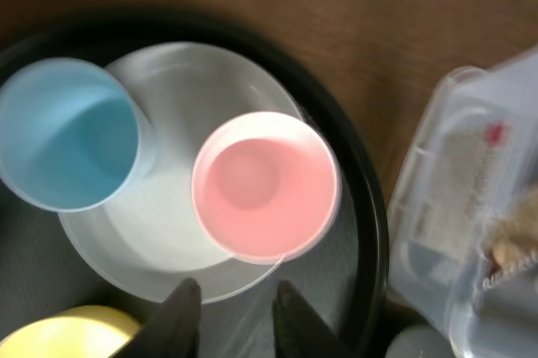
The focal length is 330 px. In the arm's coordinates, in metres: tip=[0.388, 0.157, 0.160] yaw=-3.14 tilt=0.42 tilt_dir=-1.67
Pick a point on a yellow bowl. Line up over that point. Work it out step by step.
Yellow bowl: pixel (51, 339)
Spot straight below the gripper: (227, 239)
Error right in the picture ~ -0.124 m
Error up in the picture ~ -0.085 m
Picture right, in the arm's axes = (cos(yaw), sin(yaw)) = (cos(-3.14), sin(-3.14)) = (-1.000, -0.002)
Picture up, in the arm's axes = (-sin(yaw), cos(yaw)) = (0.002, -1.000)
Move = error right * picture right + error up * picture up = -0.124 * (-1.000, -0.002) + (-0.085) * (0.002, -1.000) = (0.124, 0.085) m
Target = tip + move = (0.388, 0.157) + (0.124, 0.085) = (0.512, 0.242) m
Distance to move = sqrt(0.124**2 + 0.085**2) = 0.150 m
Lined up before moving (within 0.02 m)? 0.150 >= 0.02, so no
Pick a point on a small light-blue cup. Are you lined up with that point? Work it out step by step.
Small light-blue cup: pixel (69, 131)
Spot straight below the gripper: (227, 239)
Error right in the picture ~ -0.106 m
Error up in the picture ~ 0.062 m
Picture right, in the arm's axes = (cos(yaw), sin(yaw)) = (cos(-3.14), sin(-3.14)) = (-1.000, -0.002)
Picture up, in the arm's axes = (-sin(yaw), cos(yaw)) = (0.002, -1.000)
Move = error right * picture right + error up * picture up = -0.106 * (-1.000, -0.002) + 0.062 * (0.002, -1.000) = (0.106, -0.062) m
Target = tip + move = (0.388, 0.157) + (0.106, -0.062) = (0.494, 0.095) m
Distance to move = sqrt(0.106**2 + (-0.062)**2) = 0.123 m
Lined up (within 0.02 m)? 0.123 >= 0.02, so no
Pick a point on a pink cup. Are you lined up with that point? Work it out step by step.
Pink cup: pixel (264, 174)
Spot straight below the gripper: (227, 239)
Error right in the picture ~ 0.030 m
Error up in the picture ~ 0.034 m
Picture right, in the arm's axes = (cos(yaw), sin(yaw)) = (cos(-3.14), sin(-3.14)) = (-1.000, -0.002)
Picture up, in the arm's axes = (-sin(yaw), cos(yaw)) = (0.002, -1.000)
Move = error right * picture right + error up * picture up = 0.030 * (-1.000, -0.002) + 0.034 * (0.002, -1.000) = (-0.030, -0.034) m
Target = tip + move = (0.388, 0.157) + (-0.030, -0.034) = (0.358, 0.123) m
Distance to move = sqrt((-0.030)**2 + (-0.034)**2) = 0.045 m
Lined up (within 0.02 m)? 0.045 >= 0.02, so no
